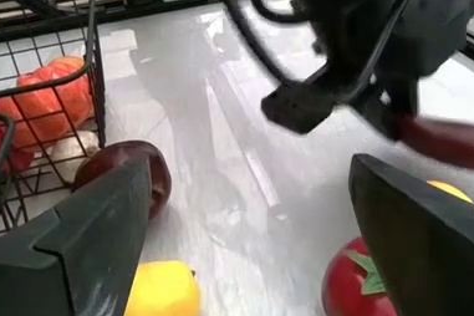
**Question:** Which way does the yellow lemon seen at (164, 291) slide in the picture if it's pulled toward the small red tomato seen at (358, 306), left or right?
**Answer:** Right.

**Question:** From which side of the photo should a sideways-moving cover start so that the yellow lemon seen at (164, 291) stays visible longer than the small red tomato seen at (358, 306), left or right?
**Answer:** Right.

